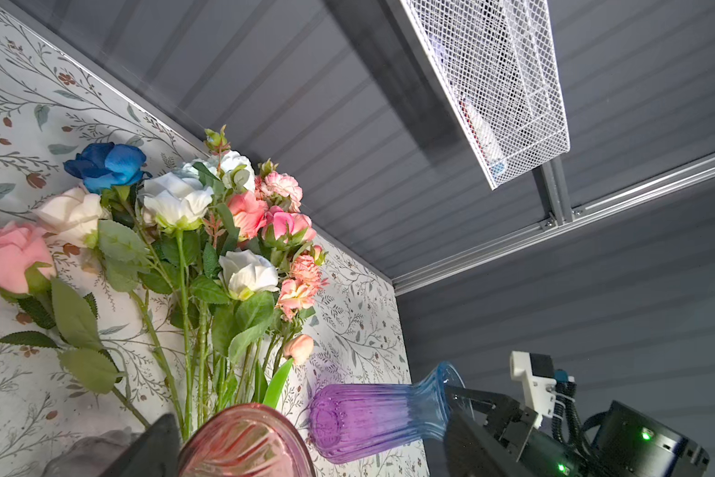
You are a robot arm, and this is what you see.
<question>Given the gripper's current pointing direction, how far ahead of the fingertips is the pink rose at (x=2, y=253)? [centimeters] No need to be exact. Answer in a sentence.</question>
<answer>The approach-axis offset between the TCP and the pink rose at (x=2, y=253) is 16 cm.</answer>
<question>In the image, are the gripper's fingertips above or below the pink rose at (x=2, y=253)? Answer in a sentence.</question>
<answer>The gripper's fingertips appear below the pink rose at (x=2, y=253) in the image.</answer>
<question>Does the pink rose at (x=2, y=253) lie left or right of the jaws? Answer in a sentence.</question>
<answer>Horizontally, the pink rose at (x=2, y=253) is offset from the gripper to the left.</answer>
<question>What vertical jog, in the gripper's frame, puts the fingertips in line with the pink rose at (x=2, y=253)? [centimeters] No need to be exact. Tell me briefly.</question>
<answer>The gripper should go 2 cm down.</answer>
